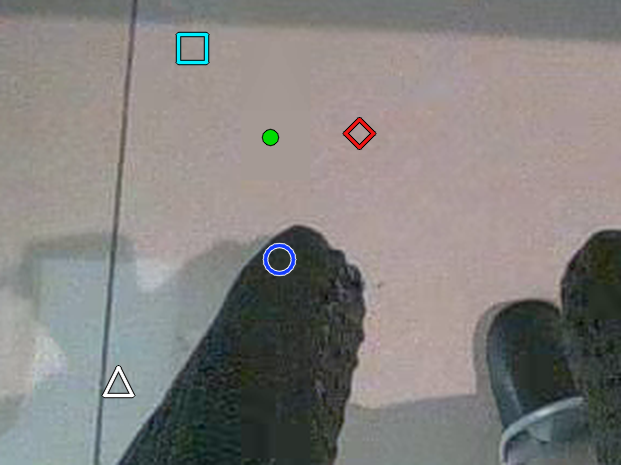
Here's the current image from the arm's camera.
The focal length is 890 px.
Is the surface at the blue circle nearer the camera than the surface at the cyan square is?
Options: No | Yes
Yes
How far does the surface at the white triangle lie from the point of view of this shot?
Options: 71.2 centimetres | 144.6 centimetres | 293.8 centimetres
71.2 centimetres
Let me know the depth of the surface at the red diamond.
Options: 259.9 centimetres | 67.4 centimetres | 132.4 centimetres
67.4 centimetres
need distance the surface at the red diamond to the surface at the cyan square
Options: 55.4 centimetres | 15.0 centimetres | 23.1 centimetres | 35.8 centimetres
15.0 centimetres
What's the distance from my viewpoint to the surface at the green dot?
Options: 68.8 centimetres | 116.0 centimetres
68.8 centimetres
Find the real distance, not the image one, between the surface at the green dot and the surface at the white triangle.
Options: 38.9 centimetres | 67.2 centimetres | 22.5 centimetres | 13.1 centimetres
22.5 centimetres
